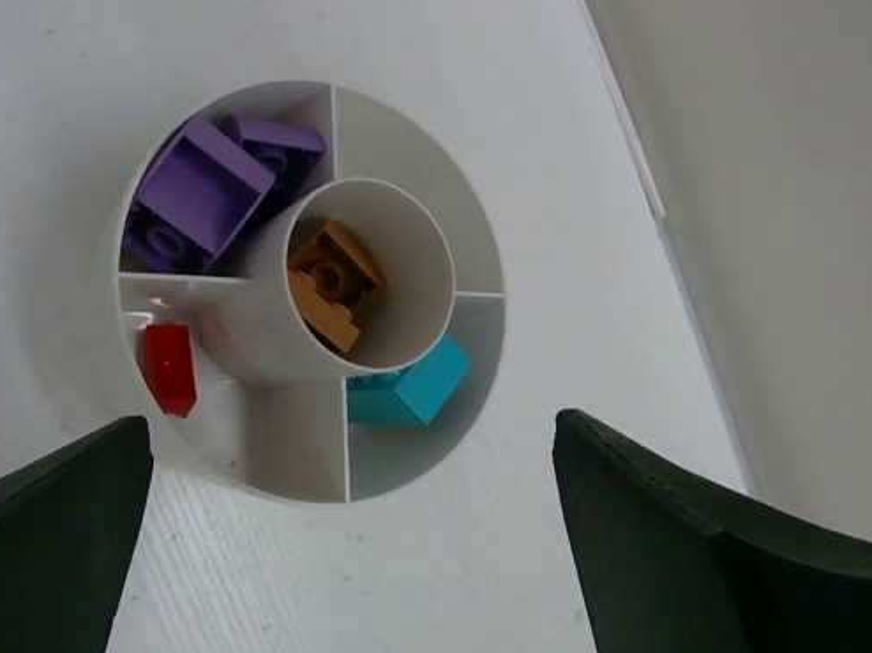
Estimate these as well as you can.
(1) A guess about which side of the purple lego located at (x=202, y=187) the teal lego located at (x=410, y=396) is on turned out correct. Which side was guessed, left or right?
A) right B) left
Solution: A
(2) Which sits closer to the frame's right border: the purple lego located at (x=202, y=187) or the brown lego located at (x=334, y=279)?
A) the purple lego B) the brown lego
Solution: B
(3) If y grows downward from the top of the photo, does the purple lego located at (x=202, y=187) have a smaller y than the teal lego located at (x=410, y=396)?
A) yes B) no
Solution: A
